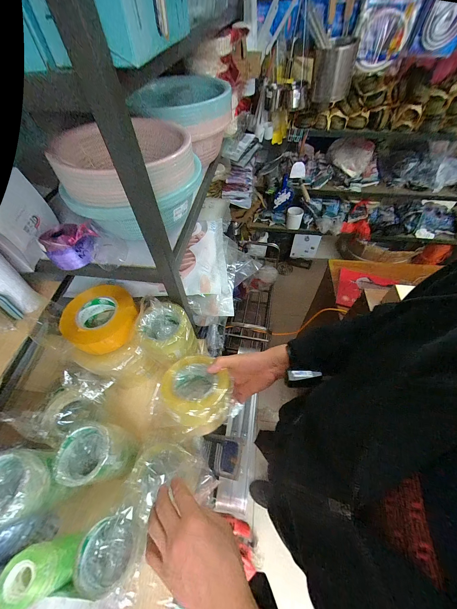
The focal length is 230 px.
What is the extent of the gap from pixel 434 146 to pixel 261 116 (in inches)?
38.85

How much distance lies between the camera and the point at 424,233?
1.65 meters

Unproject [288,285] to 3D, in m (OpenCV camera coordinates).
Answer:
(0.558, -0.176, 2.126)

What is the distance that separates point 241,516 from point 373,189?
6.056ft

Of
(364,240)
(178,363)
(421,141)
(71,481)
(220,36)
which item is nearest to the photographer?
(71,481)

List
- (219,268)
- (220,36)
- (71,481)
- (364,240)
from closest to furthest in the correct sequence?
(71,481)
(219,268)
(220,36)
(364,240)

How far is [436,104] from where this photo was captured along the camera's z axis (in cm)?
110.6

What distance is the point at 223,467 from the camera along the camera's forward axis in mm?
742

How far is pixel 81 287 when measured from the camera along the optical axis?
612 mm

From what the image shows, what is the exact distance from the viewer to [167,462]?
42.9 cm

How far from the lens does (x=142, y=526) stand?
0.36 meters

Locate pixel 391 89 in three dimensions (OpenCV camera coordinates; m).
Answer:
(0.755, -1.000, 1.068)

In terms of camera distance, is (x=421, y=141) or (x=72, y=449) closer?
(x=72, y=449)

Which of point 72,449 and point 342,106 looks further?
point 342,106

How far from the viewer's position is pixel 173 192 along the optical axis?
0.45m

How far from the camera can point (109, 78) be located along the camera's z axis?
0.783 feet

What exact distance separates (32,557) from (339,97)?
1.72m

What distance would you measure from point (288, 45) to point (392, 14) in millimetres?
537

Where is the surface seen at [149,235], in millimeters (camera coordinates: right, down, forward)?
(-133, -117, 391)

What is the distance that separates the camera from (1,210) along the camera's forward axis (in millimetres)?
442

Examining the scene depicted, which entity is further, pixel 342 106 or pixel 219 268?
pixel 342 106

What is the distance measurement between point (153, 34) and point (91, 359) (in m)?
0.52

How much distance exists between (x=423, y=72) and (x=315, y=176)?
0.58 metres
